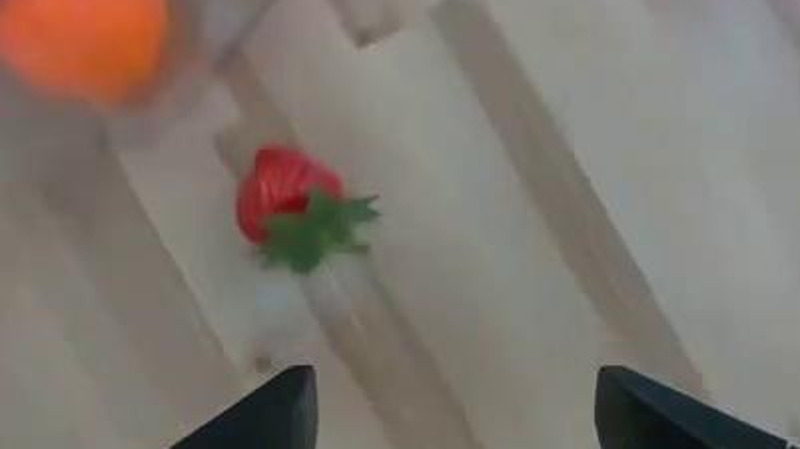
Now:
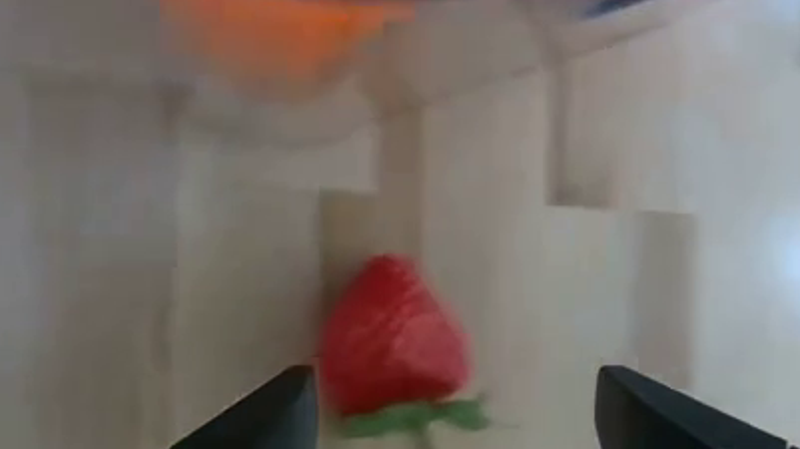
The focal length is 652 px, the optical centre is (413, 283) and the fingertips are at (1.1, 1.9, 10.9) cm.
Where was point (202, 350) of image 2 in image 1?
[198, 264]
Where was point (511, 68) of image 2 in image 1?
out of view
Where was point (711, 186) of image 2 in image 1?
out of view
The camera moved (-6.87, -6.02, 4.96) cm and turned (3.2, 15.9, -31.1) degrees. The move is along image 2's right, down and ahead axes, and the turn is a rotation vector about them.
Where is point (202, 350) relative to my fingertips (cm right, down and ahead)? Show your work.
Same point in image 1: (198, 264)
Lens distortion: small
With the camera's turn undone = (198, 264) rotated by (-3.2, -15.9, 31.1) degrees = (21, 124)
Parallax in y = 124 - 350 = -226 px
Pixels from centre = 124 - 283 = -159 px
Depth = (focal length * move down - pixels from centre * move ahead) / parallax = (652 * (-6.02) - (-159) * 4.96) / (-226) = (-3925.04 - (-788.64)) / (-226) = -3136.4 / (-226) = 13.9 cm
Right of the camera = (x - centre x) * depth / focal length = (202 - 413) * 13.9 / 652 = -4.5 cm
Down from the camera = (y - centre y) * depth / focal length = (350 - 283) * 13.9 / 652 = 1.4 cm
From the fingertips = (right, down, depth) - fingertips = (-4.5, 1.4, 13.9) - (1.1, 1.9, 10.9) = (-5.6, -0.5, 3.0) cm
Between the fingers? no
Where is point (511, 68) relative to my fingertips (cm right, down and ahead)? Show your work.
Same point in image 1: out of view, so can't triangulate
Depth ≈ 15.9 cm
Right of the camera = (x - centre x) * depth / focal length = (511 - 413) * 15.9 / 652 = 2.4 cm
Down from the camera = (y - centre y) * depth / focal length = (68 - 283) * 15.9 / 652 = -5.2 cm
From the fingertips = (right, down, depth) - fingertips = (2.4, -5.2, 15.9) - (1.1, 1.9, 10.9) = (1.3, -7.1, 5.0) cm
Between the fingers? no
